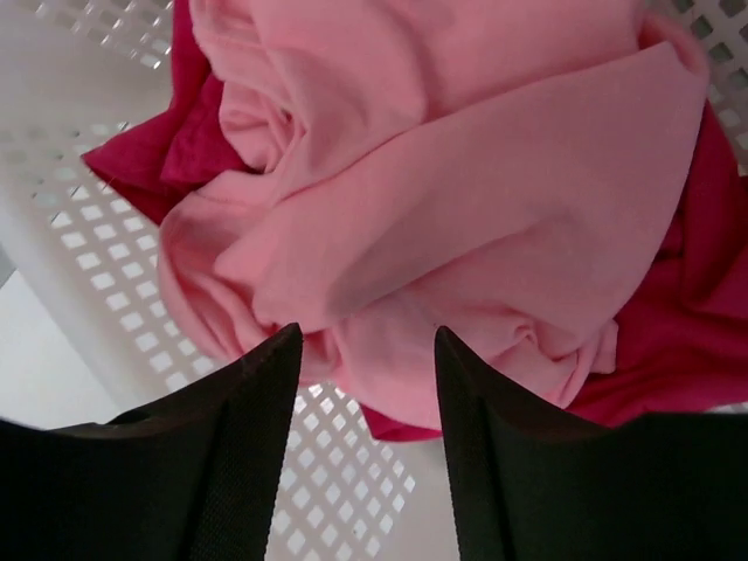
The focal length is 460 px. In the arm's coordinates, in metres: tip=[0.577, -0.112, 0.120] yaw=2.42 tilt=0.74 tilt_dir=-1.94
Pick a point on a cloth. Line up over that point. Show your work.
Cloth: pixel (494, 203)
Where the gripper would land: (382, 322)
Offset right in the picture ≈ 0.038 m
Offset up in the picture ≈ 0.041 m
Picture right, in the arm's axes = (cos(yaw), sin(yaw)) = (cos(2.42), sin(2.42)) = (-0.751, 0.661)
Picture up, in the arm's axes = (-sin(yaw), cos(yaw)) = (-0.661, -0.751)
Move = offset right * picture right + offset up * picture up = 0.038 * (-0.751, 0.661) + 0.041 * (-0.661, -0.751) = (-0.056, -0.006) m
Goal = tip + move = (0.577, -0.112) + (-0.056, -0.006) = (0.521, -0.118) m
Length of the move = sqrt((-0.056)^2 + (-0.006)^2) = 0.056 m
Lined up already (within 0.02 m)? 0.056 >= 0.02, so no
